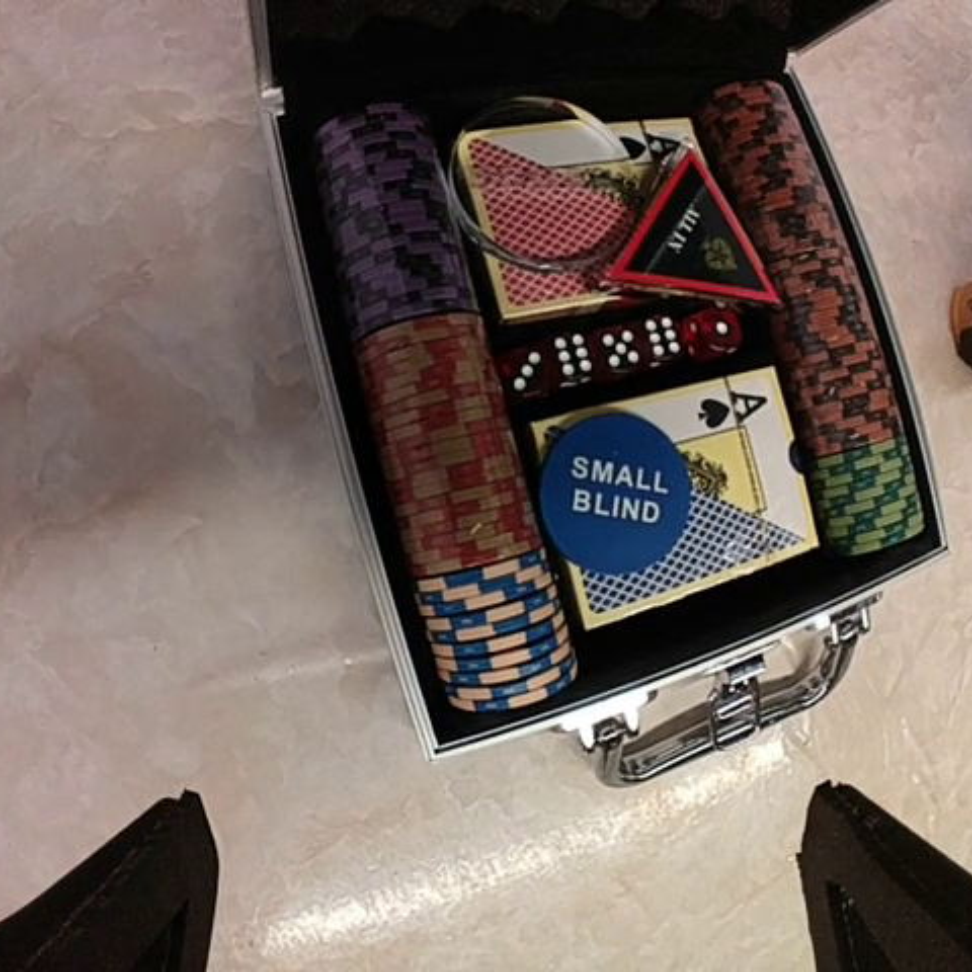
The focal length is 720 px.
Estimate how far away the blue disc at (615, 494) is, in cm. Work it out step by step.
Physical span ≈ 4.8 cm
Edge pixels: (615, 414), (615, 574)
Apparent span = 574 − 414 = 160 px
Depth = focal length × physical span ÷ apparent span = 720 × 4.8 ÷ 160 = 21.6 cm
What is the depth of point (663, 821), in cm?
23.7
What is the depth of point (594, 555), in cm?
20.9
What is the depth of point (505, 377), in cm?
21.5
